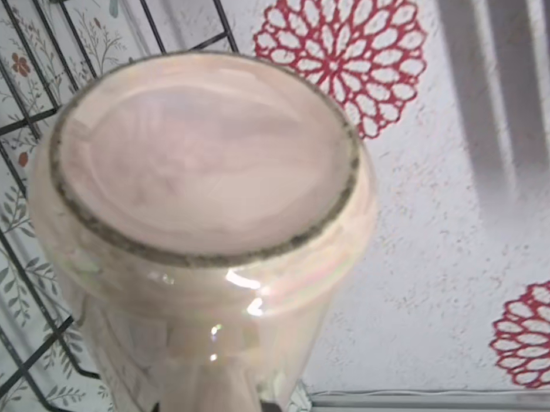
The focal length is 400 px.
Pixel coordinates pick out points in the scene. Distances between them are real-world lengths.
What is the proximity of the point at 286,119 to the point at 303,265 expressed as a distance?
0.04 meters

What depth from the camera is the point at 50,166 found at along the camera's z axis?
0.08 metres

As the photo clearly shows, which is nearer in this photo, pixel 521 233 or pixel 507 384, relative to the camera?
pixel 521 233

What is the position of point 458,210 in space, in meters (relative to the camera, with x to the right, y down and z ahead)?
(0.194, 0.004, 0.463)

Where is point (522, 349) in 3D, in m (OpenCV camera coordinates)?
(0.293, 0.163, 0.530)

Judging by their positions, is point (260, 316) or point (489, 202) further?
point (489, 202)

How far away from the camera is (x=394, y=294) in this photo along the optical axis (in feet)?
1.75

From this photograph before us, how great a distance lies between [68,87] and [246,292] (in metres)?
0.28

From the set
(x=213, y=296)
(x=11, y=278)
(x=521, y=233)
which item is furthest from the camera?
(x=521, y=233)

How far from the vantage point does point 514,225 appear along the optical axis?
45.8 cm

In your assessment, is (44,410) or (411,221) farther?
(411,221)

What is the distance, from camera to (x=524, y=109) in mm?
402

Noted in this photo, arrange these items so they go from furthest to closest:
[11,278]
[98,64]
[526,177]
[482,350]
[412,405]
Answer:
1. [412,405]
2. [482,350]
3. [526,177]
4. [98,64]
5. [11,278]

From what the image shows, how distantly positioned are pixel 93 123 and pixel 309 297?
0.199ft

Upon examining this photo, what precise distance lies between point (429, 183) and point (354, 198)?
400mm

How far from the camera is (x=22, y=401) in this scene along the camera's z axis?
0.685ft

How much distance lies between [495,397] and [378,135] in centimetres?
36.9

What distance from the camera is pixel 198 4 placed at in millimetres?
407

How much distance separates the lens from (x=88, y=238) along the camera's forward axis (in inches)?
2.74

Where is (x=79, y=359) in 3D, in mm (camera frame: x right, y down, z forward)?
(-132, 97, 249)

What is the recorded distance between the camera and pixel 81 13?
314 mm

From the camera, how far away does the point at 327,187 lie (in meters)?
0.09

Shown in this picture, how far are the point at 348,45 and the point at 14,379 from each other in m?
0.38
